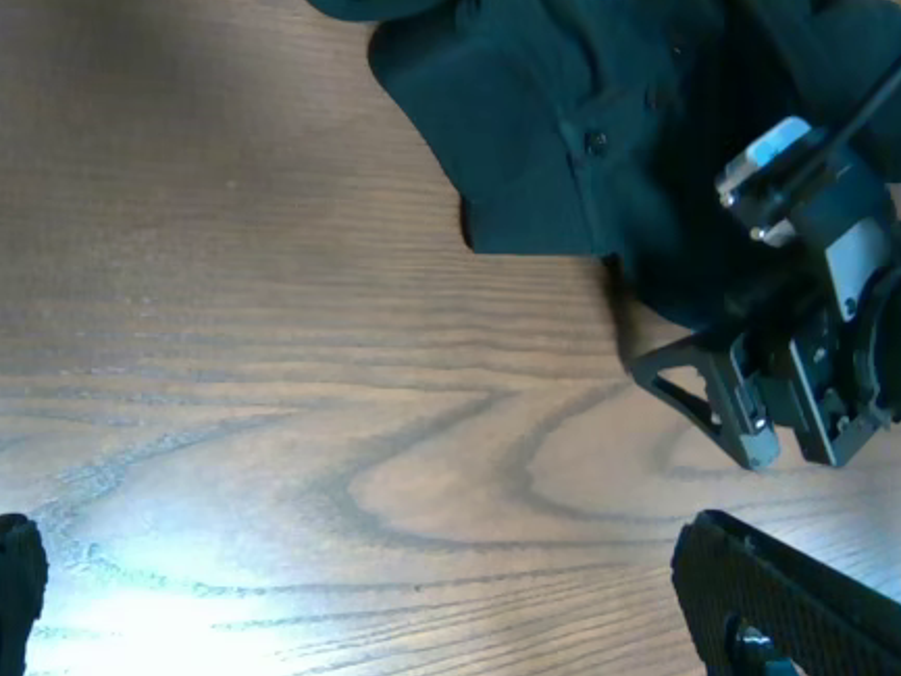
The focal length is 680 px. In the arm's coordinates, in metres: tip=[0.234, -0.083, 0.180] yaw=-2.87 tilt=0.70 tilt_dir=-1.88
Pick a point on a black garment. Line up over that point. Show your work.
Black garment: pixel (587, 100)
Spot straight below the gripper: (158, 439)
Gap right in the picture ≈ 0.186 m
Gap up in the picture ≈ 0.159 m
Picture right, in the arm's axes = (cos(yaw), sin(yaw)) = (cos(-2.87), sin(-2.87)) = (-0.963, -0.268)
Picture up, in the arm's axes = (-sin(yaw), cos(yaw)) = (0.268, -0.963)
Move = gap right × picture right + gap up × picture up = 0.186 × (-0.963, -0.268) + 0.159 × (0.268, -0.963) = (-0.137, -0.203) m
Goal = tip + move = (0.234, -0.083) + (-0.137, -0.203) = (0.097, -0.286) m
Distance to move = √((-0.137)² + (-0.203)²) = 0.245 m
Lined up before the move (within 0.02 m)? 0.245 ≥ 0.02, so no
